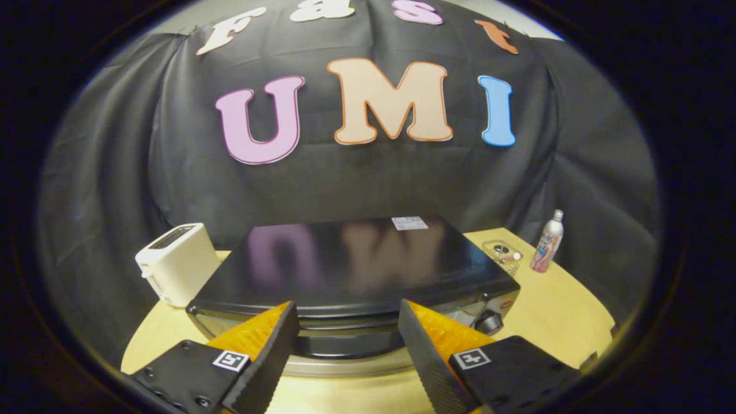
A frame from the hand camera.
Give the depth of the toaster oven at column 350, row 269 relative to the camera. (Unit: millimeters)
202mm
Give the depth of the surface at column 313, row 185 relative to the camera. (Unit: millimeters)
596mm
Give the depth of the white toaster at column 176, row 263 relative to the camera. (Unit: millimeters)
286mm
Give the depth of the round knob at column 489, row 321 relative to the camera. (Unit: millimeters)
163mm
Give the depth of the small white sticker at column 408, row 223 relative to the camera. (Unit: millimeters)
309mm
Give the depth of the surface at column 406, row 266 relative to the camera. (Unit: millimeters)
204mm
